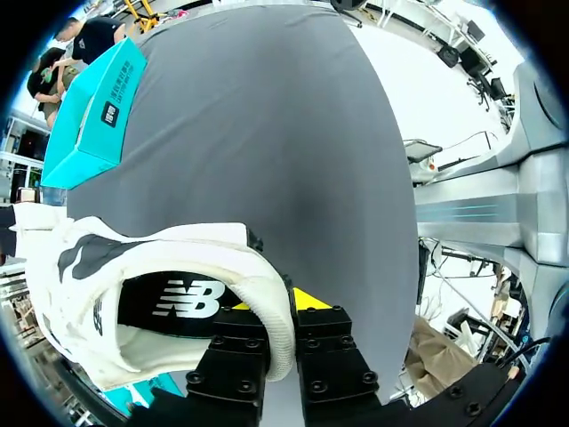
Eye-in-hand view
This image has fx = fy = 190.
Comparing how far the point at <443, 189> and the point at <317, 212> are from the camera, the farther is the point at <443, 189>.
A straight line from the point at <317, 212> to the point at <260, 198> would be 10.3 cm long.
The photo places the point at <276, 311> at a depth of 7.5 cm.
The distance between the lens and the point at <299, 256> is 32.3 cm.
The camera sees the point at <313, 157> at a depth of 32.6 cm.
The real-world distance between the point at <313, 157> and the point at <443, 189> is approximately 55.9 cm.
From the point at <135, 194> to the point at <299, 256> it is 36.0 cm.
